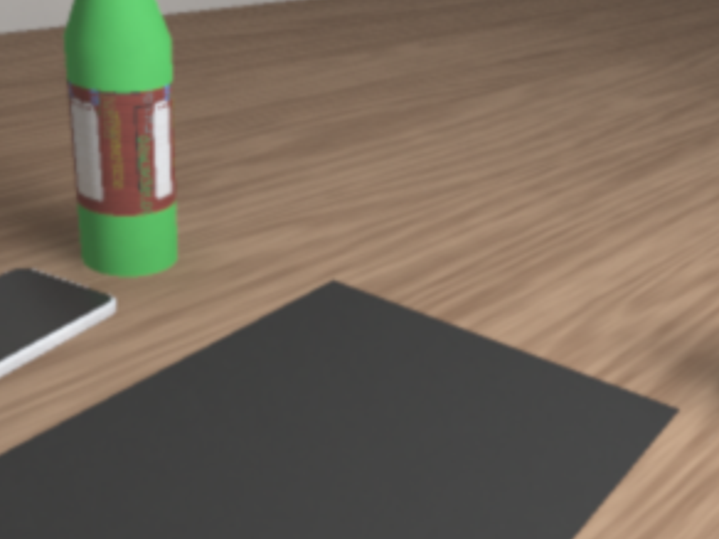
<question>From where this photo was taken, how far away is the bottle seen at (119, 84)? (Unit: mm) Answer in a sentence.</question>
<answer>The distance from the camera to the bottle seen at (119, 84) comes out to 573 millimetres.</answer>
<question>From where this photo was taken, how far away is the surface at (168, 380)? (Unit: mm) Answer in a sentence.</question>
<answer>The distance from the camera to the surface at (168, 380) comes out to 514 millimetres.</answer>
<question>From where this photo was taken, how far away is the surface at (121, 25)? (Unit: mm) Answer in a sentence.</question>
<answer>The distance from the camera to the surface at (121, 25) comes out to 565 millimetres.</answer>
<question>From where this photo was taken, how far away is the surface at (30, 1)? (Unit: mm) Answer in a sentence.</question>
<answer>The distance from the camera to the surface at (30, 1) comes out to 1183 millimetres.</answer>
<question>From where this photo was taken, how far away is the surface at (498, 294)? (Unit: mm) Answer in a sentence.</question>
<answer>The distance from the camera to the surface at (498, 294) comes out to 635 millimetres.</answer>
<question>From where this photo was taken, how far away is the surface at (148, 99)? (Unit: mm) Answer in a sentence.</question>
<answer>The distance from the camera to the surface at (148, 99) comes out to 584 millimetres.</answer>
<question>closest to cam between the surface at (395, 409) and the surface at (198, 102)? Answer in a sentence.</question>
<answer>Of the surface at (395, 409) and the surface at (198, 102), nearest the camera position is the surface at (395, 409).</answer>
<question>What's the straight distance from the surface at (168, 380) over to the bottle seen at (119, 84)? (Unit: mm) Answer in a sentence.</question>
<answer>Measured point to point, the surface at (168, 380) and the bottle seen at (119, 84) are 175 millimetres apart.</answer>
